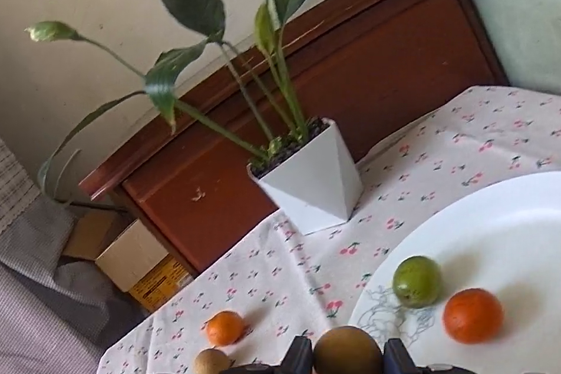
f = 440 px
Q: If you rotated this photo by 180 degrees, would the brown kiwi at column 348, row 360 be the higher of the two, compared with the green fruit at column 417, row 282?
A: yes
Q: If the camera pans left, will the green fruit at column 417, row 282 drift toward the middle of the frame?
A: no
Q: Which side of the brown kiwi at column 348, row 360, right or left, should a spoon go if it must sit between the brown kiwi at column 348, row 360 and the orange at column 473, row 315 in the picture?
A: right
Q: Would the green fruit at column 417, row 282 need a longer hook than the brown kiwi at column 348, row 360 to pull it in to the camera?
A: yes
Q: Shifting my gaze from the orange at column 473, row 315 to the brown kiwi at column 348, row 360 in this shot, do my eyes move left or right?
A: left
Q: Would `dist(the brown kiwi at column 348, row 360) < dist(the green fruit at column 417, row 282)` evaluate to true, with dist measured from the camera?
A: yes
